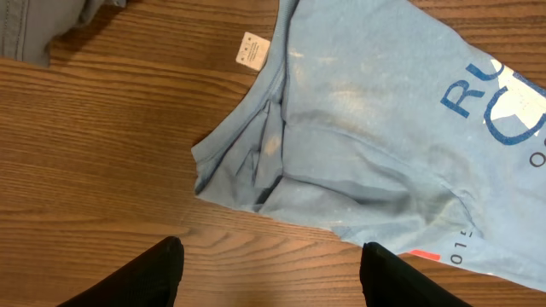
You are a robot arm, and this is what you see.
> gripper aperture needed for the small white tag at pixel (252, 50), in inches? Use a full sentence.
Side to side, the width of the small white tag at pixel (252, 50) is about 1.0 inches.
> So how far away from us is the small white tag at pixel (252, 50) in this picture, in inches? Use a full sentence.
In camera coordinates, the small white tag at pixel (252, 50) has a depth of 9.4 inches.
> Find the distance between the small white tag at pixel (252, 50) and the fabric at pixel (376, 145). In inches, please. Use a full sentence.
The segment joining the small white tag at pixel (252, 50) and the fabric at pixel (376, 145) has a length of 5.7 inches.
